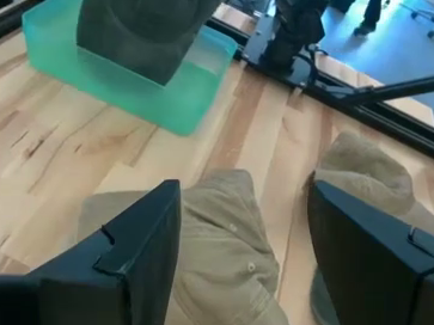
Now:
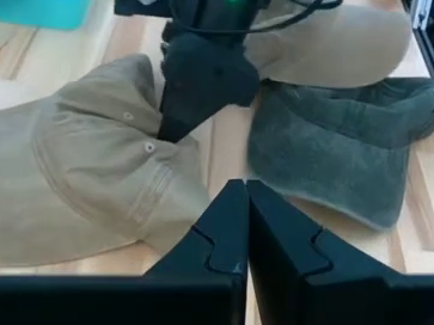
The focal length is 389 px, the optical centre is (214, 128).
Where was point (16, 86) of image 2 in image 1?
[134, 172]
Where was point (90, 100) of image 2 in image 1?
[208, 210]
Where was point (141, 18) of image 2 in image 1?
[240, 138]
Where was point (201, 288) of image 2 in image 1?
on the gripper
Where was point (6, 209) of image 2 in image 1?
hidden
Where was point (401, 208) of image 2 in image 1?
out of view
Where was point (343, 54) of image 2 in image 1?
hidden
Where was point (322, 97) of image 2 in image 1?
hidden
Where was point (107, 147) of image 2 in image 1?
[219, 257]
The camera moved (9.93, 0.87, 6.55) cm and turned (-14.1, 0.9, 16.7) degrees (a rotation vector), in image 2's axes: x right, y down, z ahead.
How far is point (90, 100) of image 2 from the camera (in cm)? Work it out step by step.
Match in image 1: (208, 210)
Lens distortion: small
Corrected for the turn = (208, 210) rotated by (14.1, -0.9, -16.7) degrees = (212, 114)
Shift in x = 212 - 90 = 122 px
Pixels from centre = 212 - 214 = -2 px
Depth = (focal length · move right - pixels from centre · move ahead) / shift = (389 · 9.93 - (-2) · 6.55) / 122 = (3862.77 - (-13.1)) / 122 = 3875.87 / 122 = 31.8 cm
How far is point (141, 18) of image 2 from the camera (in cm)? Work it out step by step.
Match in image 1: (240, 138)
Lens distortion: small
Corrected for the turn = (240, 138) rotated by (14.1, -0.9, -16.7) degrees = (222, 35)
Shift in x = 222 - 141 = 81 px
Pixels from centre = 222 - 214 = 8 px
Depth = (focal length · move right - pixels from centre · move ahead) / shift = (389 · 9.93 - 8 · 6.55) / 81 = (3862.77 - 52.4) / 81 = 3810.37 / 81 = 47.0 cm
